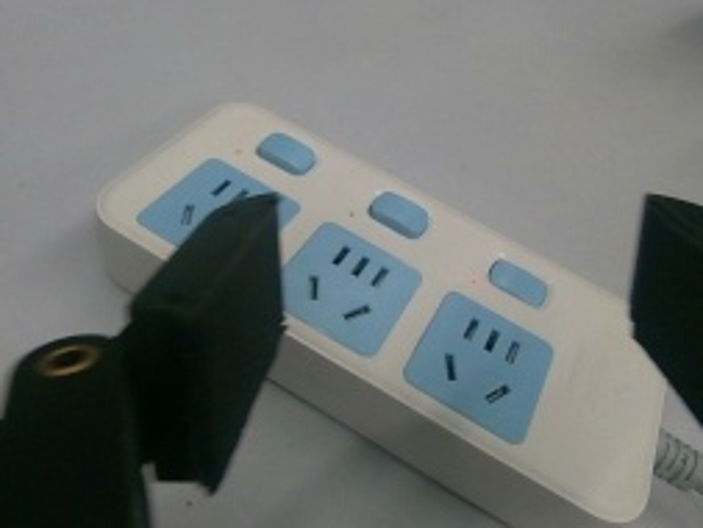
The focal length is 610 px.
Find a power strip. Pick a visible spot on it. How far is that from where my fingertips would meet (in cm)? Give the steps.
Where the fingertips would meet: pixel (457, 237), depth: about 11.4 cm
Power strip: pixel (457, 345), depth: about 16.2 cm
Forward = object depth - fingertip depth = 16.2 - 11.4 = 4.8 cm
Right of the fingertips: about 0.4 cm
Down from the fingertips: about 3.2 cm
Total distance = sqrt(forward^2 + right^2 + down^2) = sqrt(4.8^2 + 0.4^2 + 3.2^2) = 5.8 cm
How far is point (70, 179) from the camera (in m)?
0.208
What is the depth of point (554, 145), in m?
0.282
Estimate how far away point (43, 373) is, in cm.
6.6
